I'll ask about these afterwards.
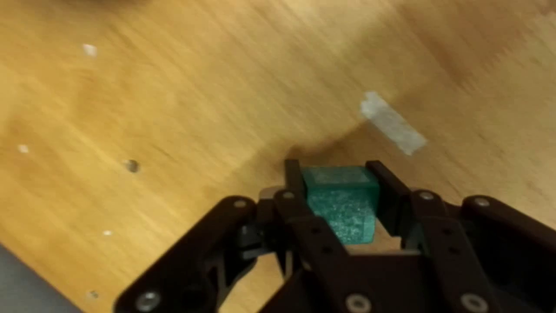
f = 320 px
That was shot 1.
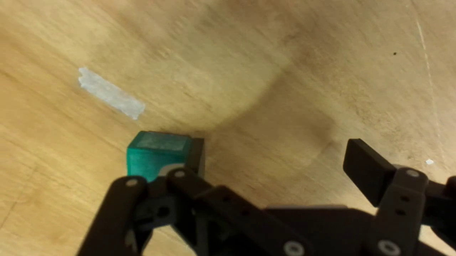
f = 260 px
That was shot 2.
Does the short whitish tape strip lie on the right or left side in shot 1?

right

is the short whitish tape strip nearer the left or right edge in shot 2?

left

